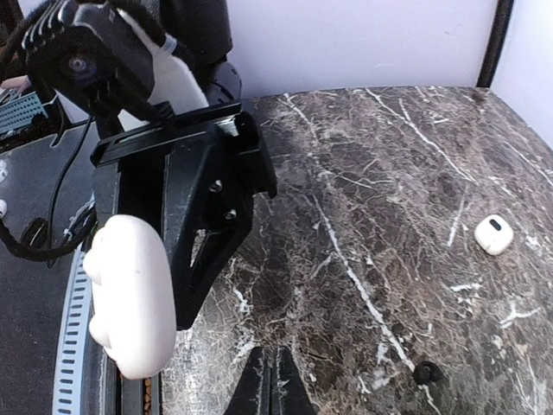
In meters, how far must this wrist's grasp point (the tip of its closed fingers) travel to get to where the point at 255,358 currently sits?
0.014

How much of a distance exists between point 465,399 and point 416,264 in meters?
0.151

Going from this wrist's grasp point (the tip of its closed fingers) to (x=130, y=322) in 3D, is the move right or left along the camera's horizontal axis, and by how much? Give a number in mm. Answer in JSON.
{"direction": "left", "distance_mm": 39}

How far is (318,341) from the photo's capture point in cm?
24.7

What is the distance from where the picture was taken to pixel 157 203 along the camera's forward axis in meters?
0.159

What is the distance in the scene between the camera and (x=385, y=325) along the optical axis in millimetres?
249

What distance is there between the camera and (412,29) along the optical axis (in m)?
0.493

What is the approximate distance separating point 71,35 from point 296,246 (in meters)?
0.279

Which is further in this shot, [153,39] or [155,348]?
[153,39]

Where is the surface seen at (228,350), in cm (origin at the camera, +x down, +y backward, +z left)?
(12.9, -24.7, 3.6)

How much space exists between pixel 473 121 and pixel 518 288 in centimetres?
34.2

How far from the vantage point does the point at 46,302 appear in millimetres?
277

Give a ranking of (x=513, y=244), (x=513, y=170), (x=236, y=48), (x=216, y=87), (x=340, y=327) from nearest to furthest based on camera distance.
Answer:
(x=216, y=87), (x=340, y=327), (x=513, y=244), (x=513, y=170), (x=236, y=48)

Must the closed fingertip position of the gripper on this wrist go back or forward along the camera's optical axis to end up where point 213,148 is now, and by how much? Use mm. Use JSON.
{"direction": "forward", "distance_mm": 32}

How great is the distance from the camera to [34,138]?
0.526 metres

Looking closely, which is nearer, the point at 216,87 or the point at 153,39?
the point at 153,39

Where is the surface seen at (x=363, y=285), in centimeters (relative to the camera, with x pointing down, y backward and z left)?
(7.7, -27.8, -9.4)

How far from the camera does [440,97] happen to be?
1.658ft

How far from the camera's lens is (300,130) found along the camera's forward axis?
1.466 ft

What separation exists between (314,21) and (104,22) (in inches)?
19.82

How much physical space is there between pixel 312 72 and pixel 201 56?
0.433 meters

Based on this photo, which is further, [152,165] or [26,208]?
[26,208]

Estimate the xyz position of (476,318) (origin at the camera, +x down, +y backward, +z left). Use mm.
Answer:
(113, -237, -213)

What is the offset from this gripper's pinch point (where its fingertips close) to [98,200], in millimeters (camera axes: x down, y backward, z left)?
(-56, -34, 83)

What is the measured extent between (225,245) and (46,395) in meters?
0.282

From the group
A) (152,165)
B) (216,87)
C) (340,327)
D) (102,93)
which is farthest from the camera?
(340,327)

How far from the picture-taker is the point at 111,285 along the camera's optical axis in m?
0.074
